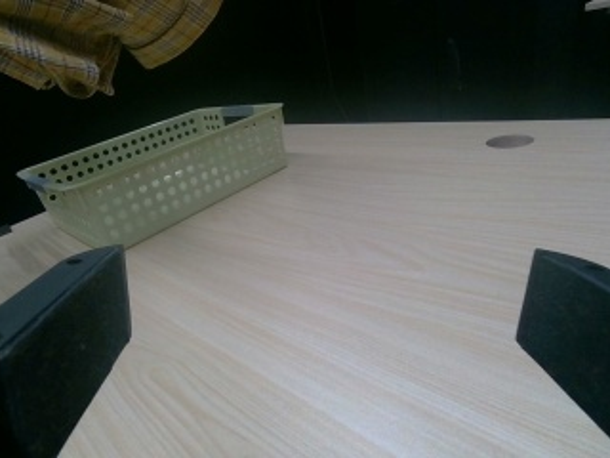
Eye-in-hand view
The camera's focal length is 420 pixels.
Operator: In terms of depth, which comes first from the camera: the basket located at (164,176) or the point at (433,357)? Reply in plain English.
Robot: The point at (433,357), by the look of it.
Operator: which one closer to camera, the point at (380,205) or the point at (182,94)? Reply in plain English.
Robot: The point at (380,205) is the nearer one.
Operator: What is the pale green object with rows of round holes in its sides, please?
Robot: A plastic basket
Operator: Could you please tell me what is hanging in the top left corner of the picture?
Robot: Yellow plaid fabric
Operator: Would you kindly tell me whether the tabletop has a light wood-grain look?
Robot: Yes, it does
